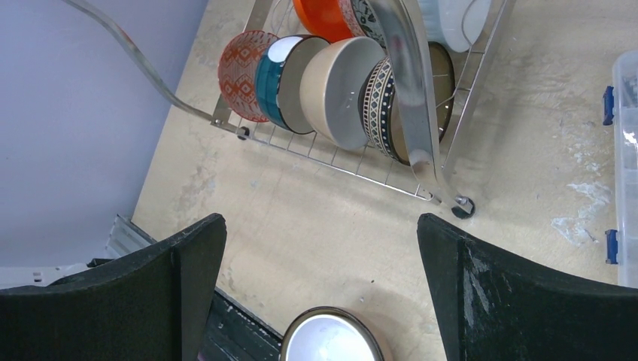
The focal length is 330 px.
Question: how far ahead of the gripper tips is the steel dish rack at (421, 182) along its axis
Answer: 7.6 cm

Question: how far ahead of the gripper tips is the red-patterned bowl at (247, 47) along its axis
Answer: 30.1 cm

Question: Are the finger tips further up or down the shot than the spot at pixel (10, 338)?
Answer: up

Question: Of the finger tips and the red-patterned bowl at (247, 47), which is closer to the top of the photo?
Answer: the red-patterned bowl at (247, 47)

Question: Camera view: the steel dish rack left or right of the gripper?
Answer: right

